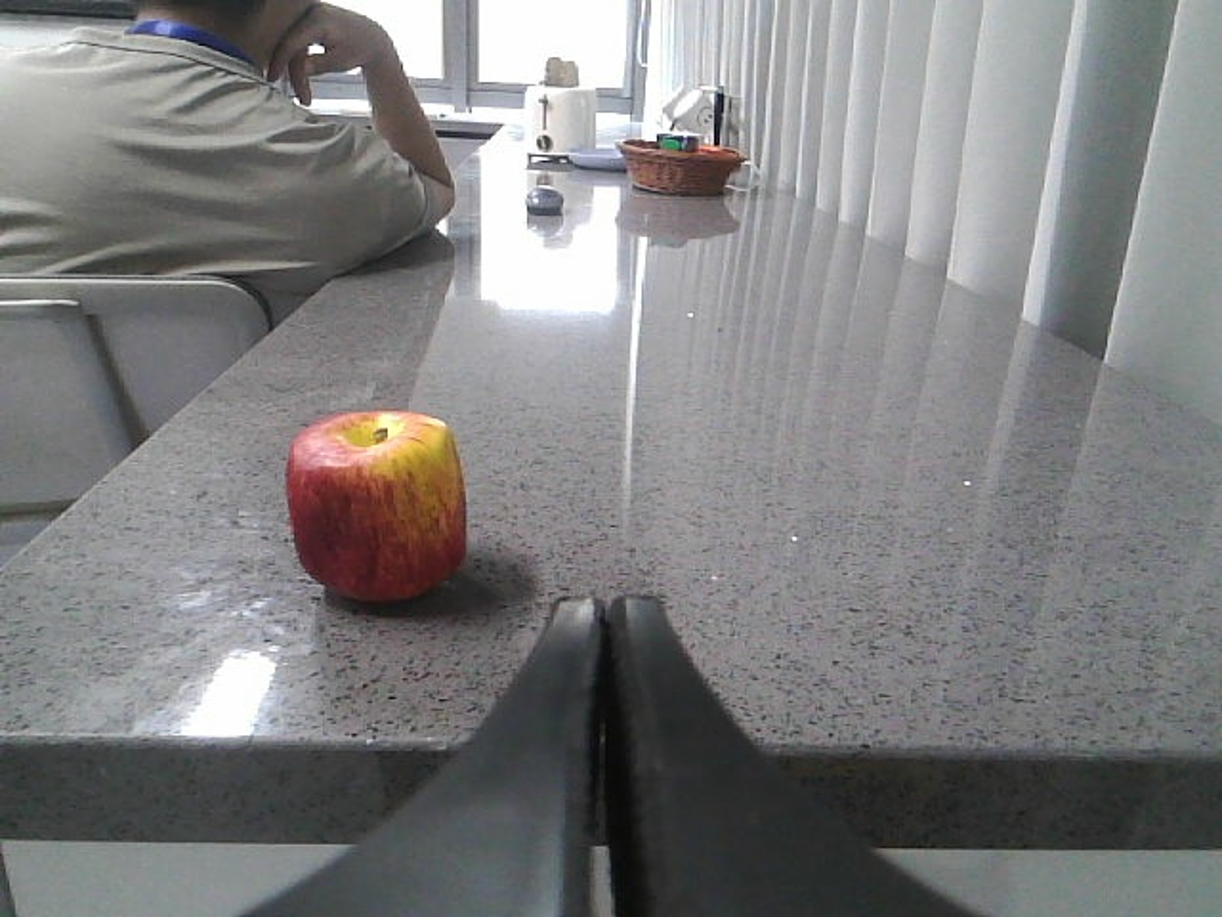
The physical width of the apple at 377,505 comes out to 65 mm.
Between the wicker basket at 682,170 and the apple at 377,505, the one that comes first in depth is the apple.
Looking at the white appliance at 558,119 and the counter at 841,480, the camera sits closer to the counter.
